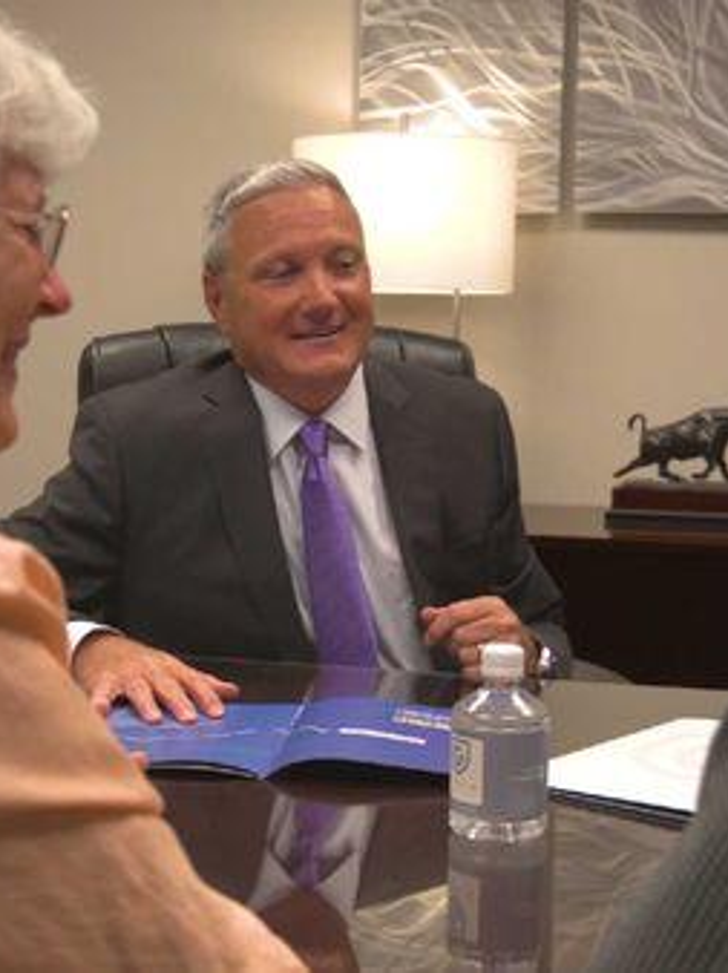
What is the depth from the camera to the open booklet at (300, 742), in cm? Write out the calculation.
Edge pixels: (119, 740), (451, 735)
Real size across the view ≈ 32.7 cm
Size in pixels = √((451 - 119)² + (740 - 735)²) = 332 px
Focal length ≈ 1750 px
Distance from the camera = focal length × real size / size in pixels = 1750 × 32.7 / 332 = 172.4 cm
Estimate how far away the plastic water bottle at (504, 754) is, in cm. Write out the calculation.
Edge pixels: (501, 641), (497, 840)
Real size across the view ≈ 16.4 cm
Size in pixels = √((501 - 497)² + (840 - 641)²) = 199 px
Distance from the camera = focal length × real size / size in pixels = 1750 × 16.4 / 199 = 144.2 cm
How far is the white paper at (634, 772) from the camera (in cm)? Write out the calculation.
Edge pixels: (549, 760), (701, 778)
Real size across the view ≈ 14.1 cm
Size in pixels = √((701 - 549)² + (778 - 760)²) = 153 px
Distance from the camera = focal length × real size / size in pixels = 1750 × 14.1 / 153 = 161.3 cm
